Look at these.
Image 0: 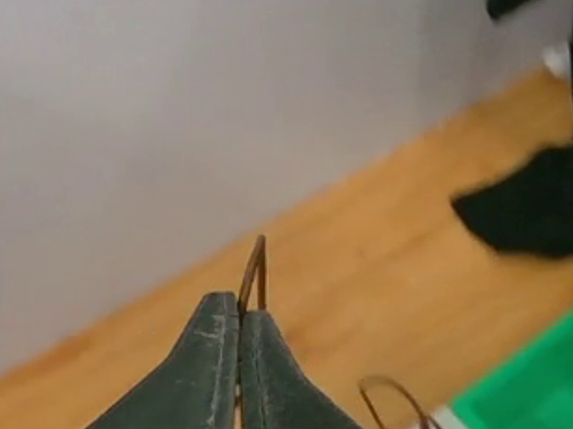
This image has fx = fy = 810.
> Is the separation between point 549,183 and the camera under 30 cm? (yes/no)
no
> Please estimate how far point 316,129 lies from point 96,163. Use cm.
21.5
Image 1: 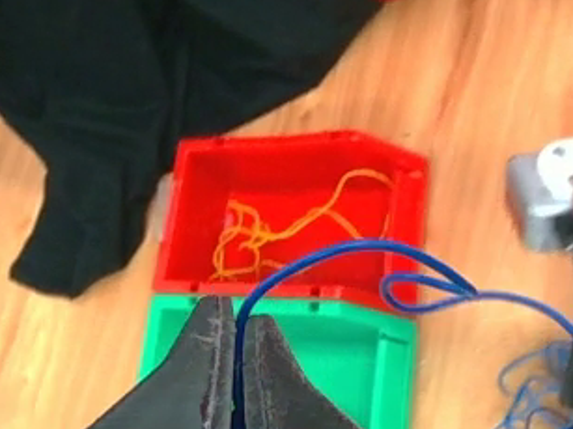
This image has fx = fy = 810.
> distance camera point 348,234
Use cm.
60.9
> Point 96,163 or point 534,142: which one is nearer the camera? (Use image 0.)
point 96,163
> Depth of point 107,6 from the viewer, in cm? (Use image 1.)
61.1
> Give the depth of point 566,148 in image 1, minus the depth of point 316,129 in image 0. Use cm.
-43.0
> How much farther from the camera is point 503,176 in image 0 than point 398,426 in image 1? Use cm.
24.9
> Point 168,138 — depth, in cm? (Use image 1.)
67.4
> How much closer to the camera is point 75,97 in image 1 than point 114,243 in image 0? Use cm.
11.0
